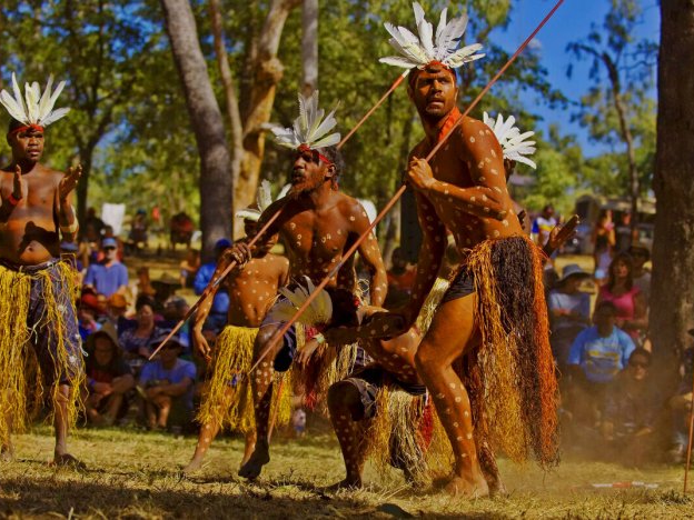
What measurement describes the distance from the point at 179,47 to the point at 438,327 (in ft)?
24.9

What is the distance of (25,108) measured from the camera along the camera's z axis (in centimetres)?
663

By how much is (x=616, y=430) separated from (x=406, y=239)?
2594 mm

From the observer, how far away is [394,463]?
5.93 meters

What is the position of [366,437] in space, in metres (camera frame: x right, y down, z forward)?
(0.10, 0.90, 5.77)

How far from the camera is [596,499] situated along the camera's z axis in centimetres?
544

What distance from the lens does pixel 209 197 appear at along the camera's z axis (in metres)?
12.3

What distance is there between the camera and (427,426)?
19.6 ft

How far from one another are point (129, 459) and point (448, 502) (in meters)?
3.00

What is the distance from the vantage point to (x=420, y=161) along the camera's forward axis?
496cm

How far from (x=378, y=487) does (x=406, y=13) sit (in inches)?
510

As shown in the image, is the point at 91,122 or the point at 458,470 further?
the point at 91,122

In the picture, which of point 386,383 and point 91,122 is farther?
point 91,122

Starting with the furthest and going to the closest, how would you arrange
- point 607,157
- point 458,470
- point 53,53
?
point 607,157 > point 53,53 > point 458,470

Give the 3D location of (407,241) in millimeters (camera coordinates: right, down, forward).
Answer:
(556, -168, 10408)

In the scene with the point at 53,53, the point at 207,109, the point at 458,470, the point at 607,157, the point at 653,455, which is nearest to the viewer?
the point at 458,470

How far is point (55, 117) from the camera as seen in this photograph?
670 cm

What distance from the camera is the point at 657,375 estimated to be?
30.4 feet

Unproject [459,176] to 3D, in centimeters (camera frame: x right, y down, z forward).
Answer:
(52, -39, 520)

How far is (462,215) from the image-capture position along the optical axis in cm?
524

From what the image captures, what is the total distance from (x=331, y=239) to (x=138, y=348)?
462cm

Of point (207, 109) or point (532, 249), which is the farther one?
point (207, 109)

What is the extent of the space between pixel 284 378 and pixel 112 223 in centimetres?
2815
